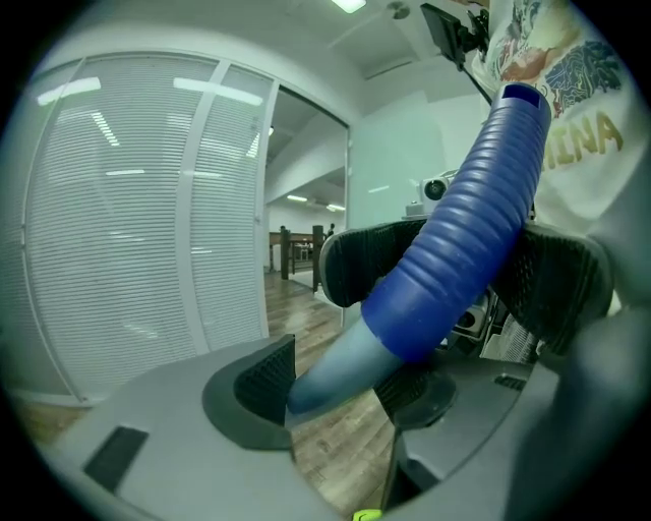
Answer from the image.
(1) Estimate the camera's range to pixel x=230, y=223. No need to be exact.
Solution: Approximately 0.9 m.
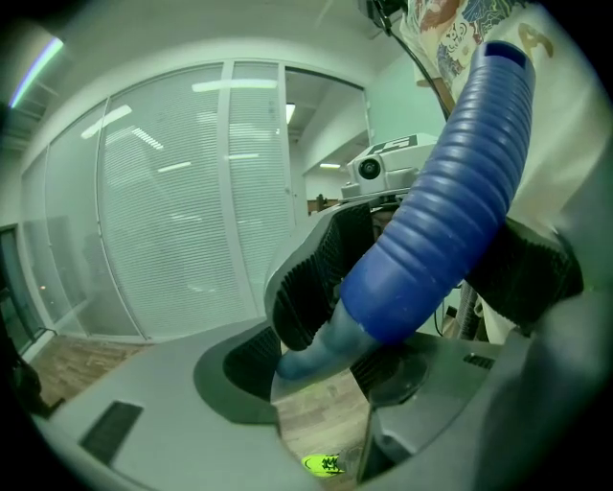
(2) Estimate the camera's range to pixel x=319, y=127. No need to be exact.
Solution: Approximately 2.9 m.
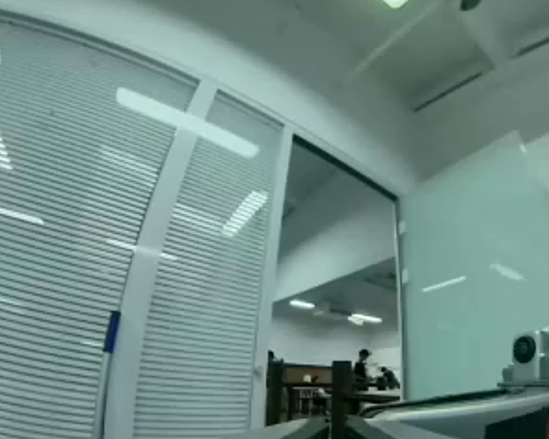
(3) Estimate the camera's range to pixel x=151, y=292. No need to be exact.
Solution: Approximately 0.9 m.
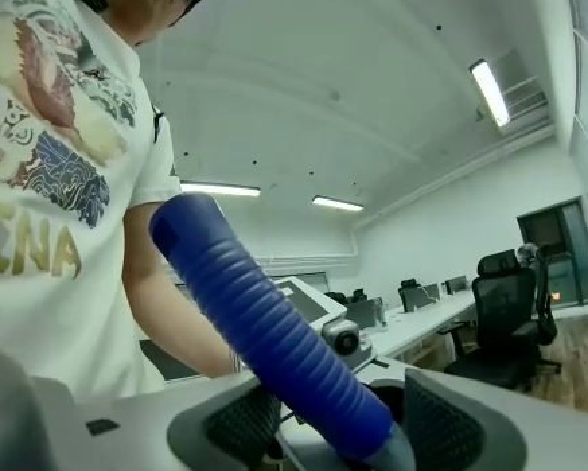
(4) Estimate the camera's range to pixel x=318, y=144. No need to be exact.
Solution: Approximately 3.3 m.
